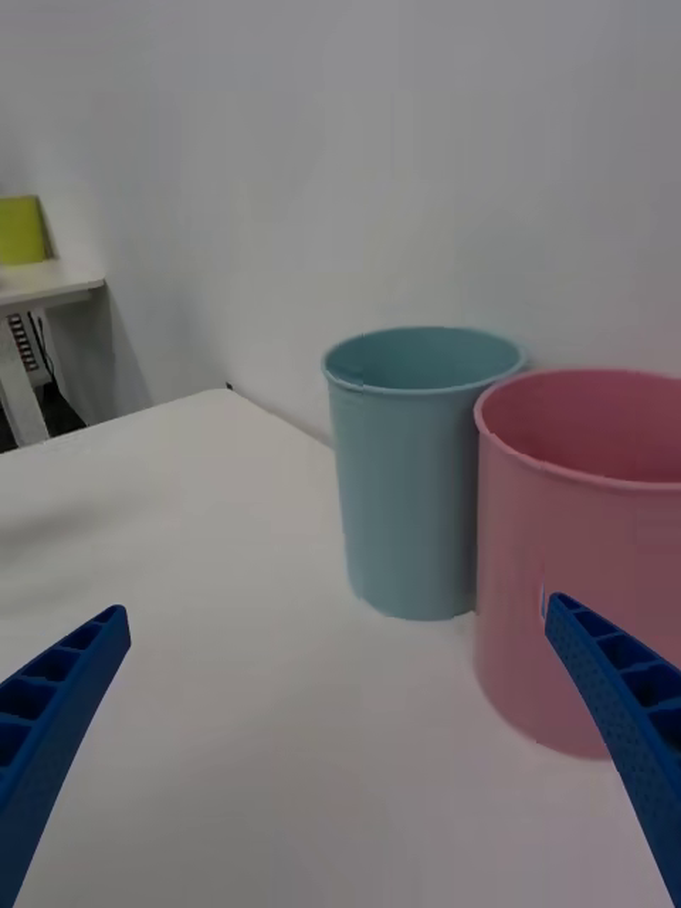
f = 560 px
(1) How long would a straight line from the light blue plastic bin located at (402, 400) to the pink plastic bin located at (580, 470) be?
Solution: 6.0 inches
